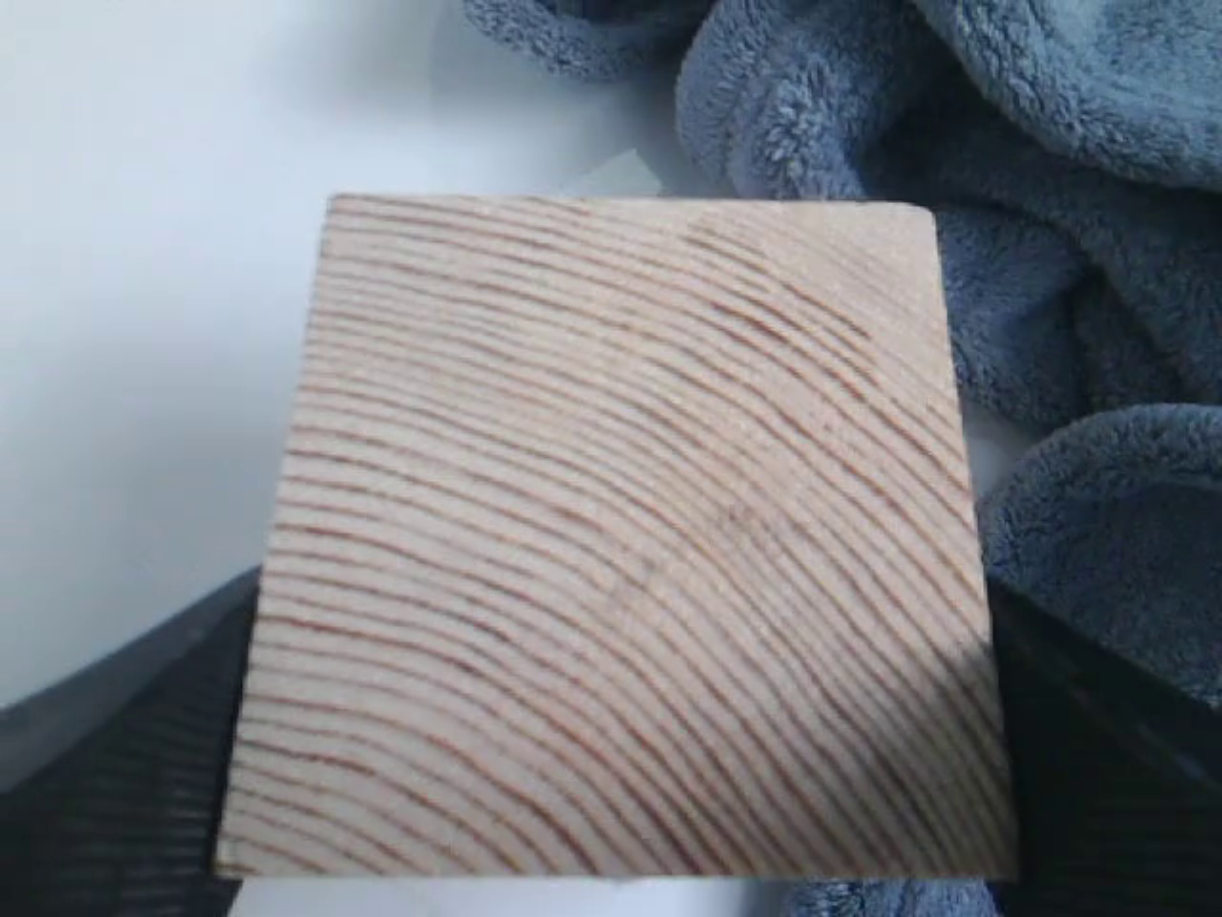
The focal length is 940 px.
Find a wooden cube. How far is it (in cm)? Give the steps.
Pixel: (611, 537)
Endpoints: (272, 536), (976, 536)
Apparent span = 976 − 272 = 704 px
Real span ≈ 6.9 cm
Depth = focal length × real span / apparent span = 940 × 6.9 / 704 = 9.2 cm
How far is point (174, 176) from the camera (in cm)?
19.6
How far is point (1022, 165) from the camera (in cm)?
17.1
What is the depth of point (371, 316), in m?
0.099
